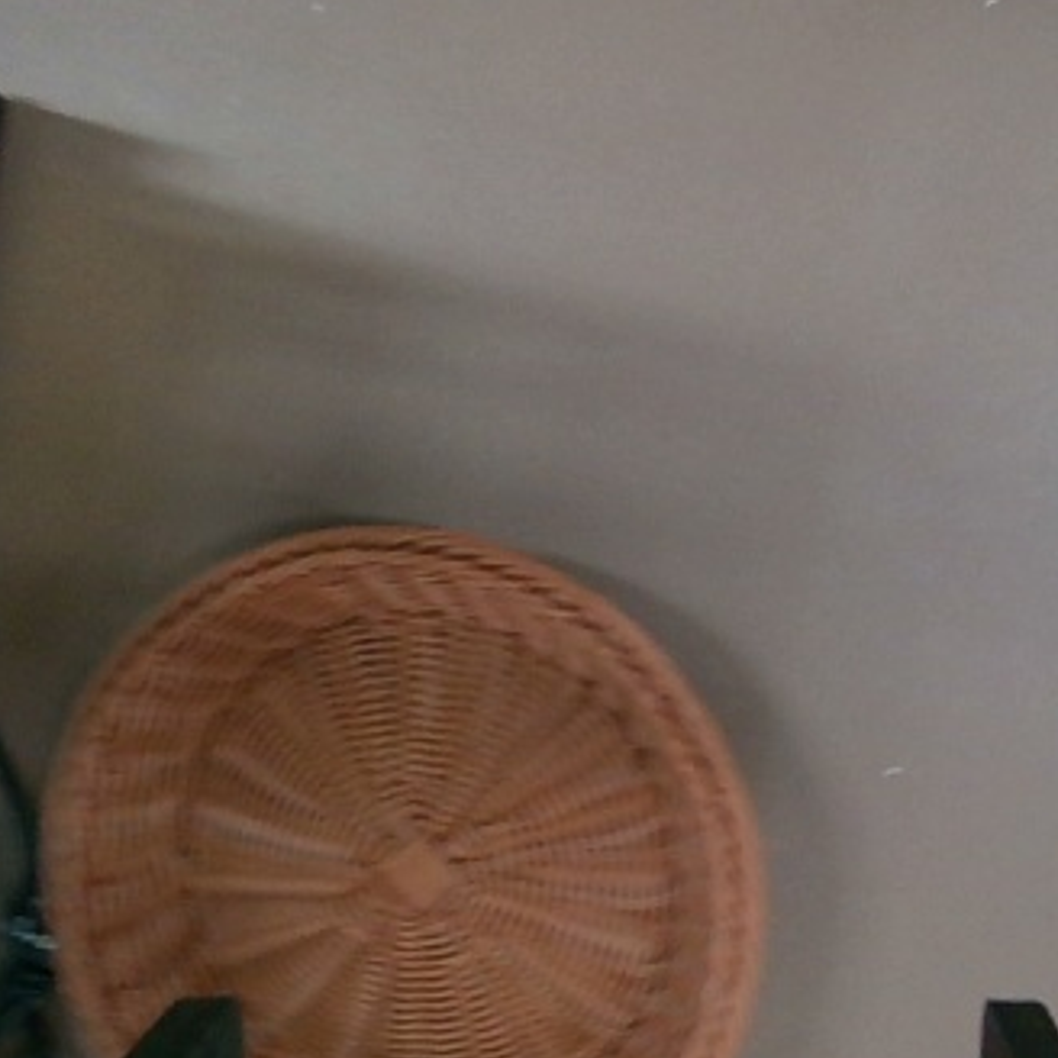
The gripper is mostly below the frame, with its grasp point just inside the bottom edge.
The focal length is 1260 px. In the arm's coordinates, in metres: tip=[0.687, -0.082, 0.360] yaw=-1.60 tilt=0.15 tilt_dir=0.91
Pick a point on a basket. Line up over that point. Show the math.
Basket: at (388, 795)
Spot straight below the gripper: (787, 680)
Offset right in the picture ≈ -0.168 m
Offset up in the picture ≈ -0.049 m
Picture right, in the arm's axes = (cos(yaw), sin(yaw)) = (cos(-1.60), sin(-1.60)) = (-0.029, -1.000)
Picture up, in the arm's axes = (-sin(yaw), cos(yaw)) = (1.000, -0.029)
Move = offset right × picture right + offset up × picture up = -0.168 × (-0.029, -1.000) + (-0.049) × (1.000, -0.029) = (-0.044, 0.169) m
New position = tip + move = (0.687, -0.082) + (-0.044, 0.169) = (0.643, 0.087) m
Length of the move = √((-0.044)² + 0.169²) = 0.175 m
Already lined up (within 0.02 m)? 0.175 ≥ 0.02, so no
